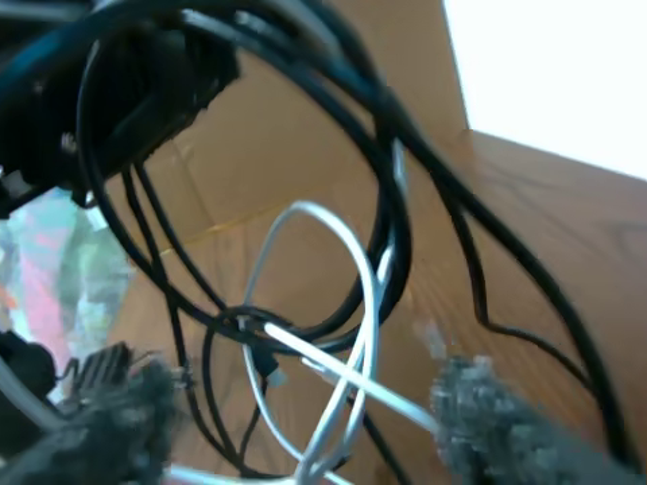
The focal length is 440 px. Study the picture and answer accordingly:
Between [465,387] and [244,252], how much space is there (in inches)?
29.33

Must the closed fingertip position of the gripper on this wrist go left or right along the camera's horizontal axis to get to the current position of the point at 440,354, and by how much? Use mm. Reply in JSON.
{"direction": "right", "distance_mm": 119}

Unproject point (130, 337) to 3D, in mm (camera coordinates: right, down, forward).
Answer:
(-307, 150, 673)

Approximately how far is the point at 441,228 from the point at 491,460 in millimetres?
596

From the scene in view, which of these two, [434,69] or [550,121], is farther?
[434,69]

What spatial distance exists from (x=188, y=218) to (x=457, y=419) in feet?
3.023

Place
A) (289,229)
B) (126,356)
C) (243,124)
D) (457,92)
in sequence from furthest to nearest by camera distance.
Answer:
(457,92)
(243,124)
(289,229)
(126,356)

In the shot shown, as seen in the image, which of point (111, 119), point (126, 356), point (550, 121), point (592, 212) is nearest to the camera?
point (111, 119)

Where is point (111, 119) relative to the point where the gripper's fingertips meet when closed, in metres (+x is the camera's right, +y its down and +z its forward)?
(-0.063, -0.074, 0.043)

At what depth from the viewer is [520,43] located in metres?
0.708

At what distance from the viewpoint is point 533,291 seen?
470 millimetres

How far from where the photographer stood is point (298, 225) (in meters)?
0.827

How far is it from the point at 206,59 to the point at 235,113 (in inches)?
31.57

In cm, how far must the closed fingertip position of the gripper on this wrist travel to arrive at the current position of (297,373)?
40.0

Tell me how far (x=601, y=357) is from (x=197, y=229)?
78.2 cm

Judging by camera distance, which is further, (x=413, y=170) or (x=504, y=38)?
(x=413, y=170)

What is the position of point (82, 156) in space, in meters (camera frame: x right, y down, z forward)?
(-0.078, -0.028, 0.137)

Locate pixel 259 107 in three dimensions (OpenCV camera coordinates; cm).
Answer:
(-13.1, -27.5, 87.9)

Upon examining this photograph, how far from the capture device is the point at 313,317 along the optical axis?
56.0 centimetres

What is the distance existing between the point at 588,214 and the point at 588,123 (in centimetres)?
16.4

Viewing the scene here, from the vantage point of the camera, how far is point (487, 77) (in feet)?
2.740

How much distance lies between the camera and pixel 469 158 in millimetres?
835

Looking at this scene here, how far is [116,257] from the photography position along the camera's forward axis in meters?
0.949

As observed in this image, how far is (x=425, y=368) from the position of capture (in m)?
0.426

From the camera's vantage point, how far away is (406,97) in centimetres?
93.0

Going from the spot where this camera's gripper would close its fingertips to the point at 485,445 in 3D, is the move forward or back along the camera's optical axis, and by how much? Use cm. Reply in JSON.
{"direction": "back", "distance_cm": 2.4}

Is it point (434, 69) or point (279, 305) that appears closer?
point (279, 305)
